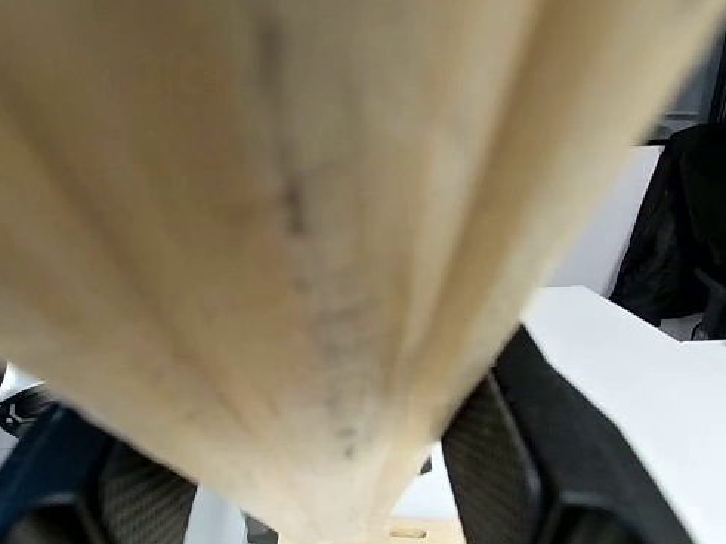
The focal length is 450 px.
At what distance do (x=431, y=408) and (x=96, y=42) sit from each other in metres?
0.061

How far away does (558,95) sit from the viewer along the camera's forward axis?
45 mm

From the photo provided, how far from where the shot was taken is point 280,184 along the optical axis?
4.5 centimetres

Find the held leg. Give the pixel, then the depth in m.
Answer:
(318, 175), 0.046 m

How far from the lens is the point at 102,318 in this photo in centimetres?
4.9

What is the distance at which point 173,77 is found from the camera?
0.136 feet

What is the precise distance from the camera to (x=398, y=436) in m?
0.071

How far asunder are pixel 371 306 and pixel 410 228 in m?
0.011

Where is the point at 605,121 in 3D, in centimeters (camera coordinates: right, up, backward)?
(2.6, 1.6, -4.9)

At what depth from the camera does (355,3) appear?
0.135ft

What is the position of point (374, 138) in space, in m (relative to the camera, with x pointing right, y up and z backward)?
(0.001, 0.013, -0.045)

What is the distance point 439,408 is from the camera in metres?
0.069

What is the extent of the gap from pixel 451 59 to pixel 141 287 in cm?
4.0

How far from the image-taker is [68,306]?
4.7 cm
